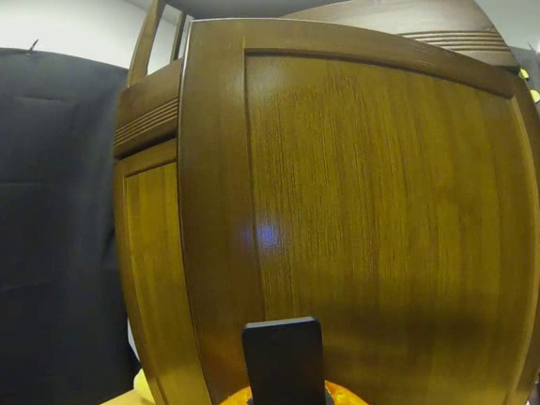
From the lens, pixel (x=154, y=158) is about 40.1 centimeters away.
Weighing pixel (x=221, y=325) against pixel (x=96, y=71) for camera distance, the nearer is pixel (x=221, y=325).
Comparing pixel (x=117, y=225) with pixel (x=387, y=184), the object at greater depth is pixel (x=117, y=225).
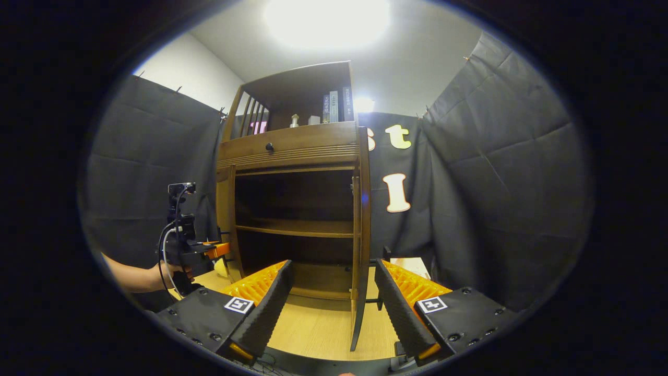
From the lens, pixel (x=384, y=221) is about 114.7 centimeters away.
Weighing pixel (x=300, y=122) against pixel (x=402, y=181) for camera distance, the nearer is pixel (x=300, y=122).
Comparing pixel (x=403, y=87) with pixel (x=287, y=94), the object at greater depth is pixel (x=403, y=87).
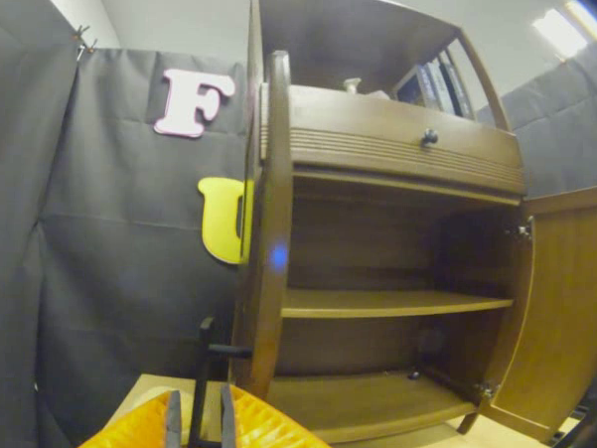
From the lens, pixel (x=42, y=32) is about 28.4 centimeters away.
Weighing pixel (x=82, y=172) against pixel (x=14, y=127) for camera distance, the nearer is pixel (x=14, y=127).
